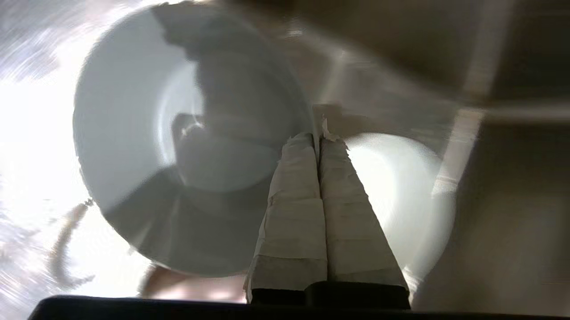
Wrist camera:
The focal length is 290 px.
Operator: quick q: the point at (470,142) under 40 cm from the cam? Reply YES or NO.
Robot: YES
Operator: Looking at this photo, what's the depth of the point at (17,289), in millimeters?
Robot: roughly 190 mm
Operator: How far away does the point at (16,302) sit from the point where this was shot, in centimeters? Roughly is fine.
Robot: roughly 19 cm
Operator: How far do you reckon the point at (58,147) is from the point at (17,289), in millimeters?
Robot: roughly 99 mm
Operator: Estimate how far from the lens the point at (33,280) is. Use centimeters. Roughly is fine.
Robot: roughly 19 cm
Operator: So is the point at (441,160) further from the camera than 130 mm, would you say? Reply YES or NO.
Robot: YES
